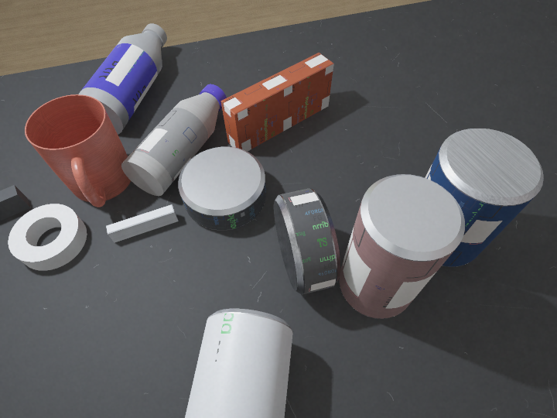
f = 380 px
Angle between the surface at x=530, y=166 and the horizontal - 0 deg
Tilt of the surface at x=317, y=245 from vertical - 56 deg
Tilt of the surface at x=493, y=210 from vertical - 0 deg
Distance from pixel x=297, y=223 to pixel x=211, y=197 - 4in
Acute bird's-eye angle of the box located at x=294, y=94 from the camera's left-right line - 37 deg
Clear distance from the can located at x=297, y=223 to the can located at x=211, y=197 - 1in
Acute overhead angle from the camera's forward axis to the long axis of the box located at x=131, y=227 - 69 deg
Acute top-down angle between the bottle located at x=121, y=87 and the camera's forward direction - 14 deg
